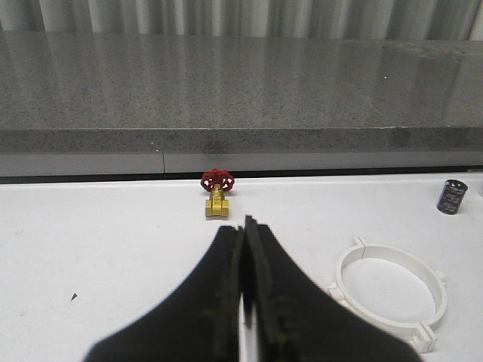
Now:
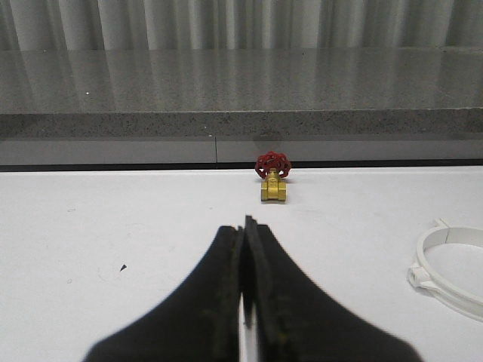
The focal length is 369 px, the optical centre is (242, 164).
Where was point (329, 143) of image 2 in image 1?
[270, 156]
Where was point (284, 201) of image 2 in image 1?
[226, 217]
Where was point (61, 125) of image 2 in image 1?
[2, 141]
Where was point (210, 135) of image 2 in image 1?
[156, 150]
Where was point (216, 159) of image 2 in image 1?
[163, 171]
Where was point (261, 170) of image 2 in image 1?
[206, 184]
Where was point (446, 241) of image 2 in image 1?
[362, 257]
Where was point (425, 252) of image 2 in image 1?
[343, 269]
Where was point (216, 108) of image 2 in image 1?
[162, 124]
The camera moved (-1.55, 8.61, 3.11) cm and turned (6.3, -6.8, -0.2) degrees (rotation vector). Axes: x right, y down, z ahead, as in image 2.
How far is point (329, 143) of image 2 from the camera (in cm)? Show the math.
Same point in image 1: (270, 156)
Lens distortion: small
Without the rotation = (270, 156) rotated by (-6.3, 6.8, 0.2) degrees = (315, 197)
Disparity in y = 197 − 143 = 54 px
Pixels from centre = 197 − 164 = 33 px
Depth = (focal length × move down − pixels from centre × move ahead) / disparity = (369 × 8.61 − 33 × 3.11) / 54 = (3177.09 − 102.63) / 54 = 3074.46 / 54 = 56.9 cm
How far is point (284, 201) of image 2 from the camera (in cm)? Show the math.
Same point in image 1: (226, 217)
Lens distortion: small
Without the rotation = (226, 217) rotated by (-6.3, 6.8, 0.2) degrees = (270, 259)
Disparity in y = 259 − 201 = 58 px
Pixels from centre = 259 − 164 = 95 px
Depth = (focal length × move down − pixels from centre × move ahead) / disparity = (369 × 8.61 − 95 × 3.11) / 58 = (3177.09 − 295.45) / 58 = 2881.64 / 58 = 49.7 cm
